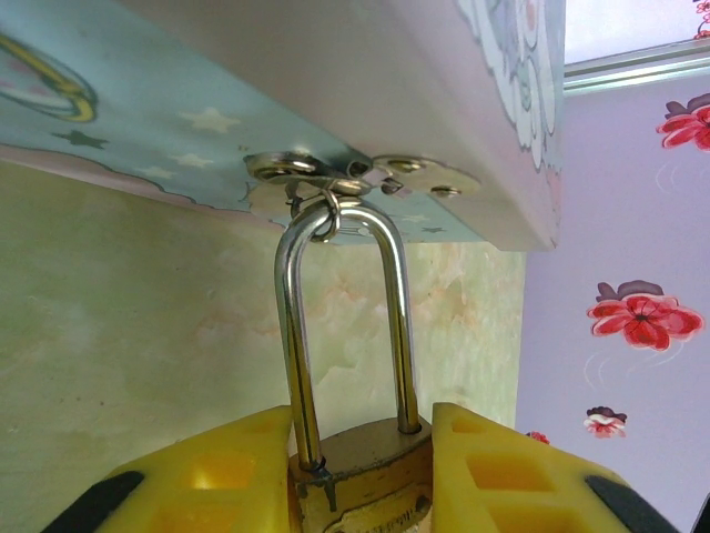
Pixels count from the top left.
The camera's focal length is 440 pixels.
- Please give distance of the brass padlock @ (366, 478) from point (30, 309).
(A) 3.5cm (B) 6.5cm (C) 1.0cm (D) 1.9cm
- B
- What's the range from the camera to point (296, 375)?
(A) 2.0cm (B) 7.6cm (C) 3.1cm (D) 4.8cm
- B
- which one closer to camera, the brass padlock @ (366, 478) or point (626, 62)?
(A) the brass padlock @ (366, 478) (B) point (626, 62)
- A
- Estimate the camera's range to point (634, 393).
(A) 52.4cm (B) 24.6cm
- A
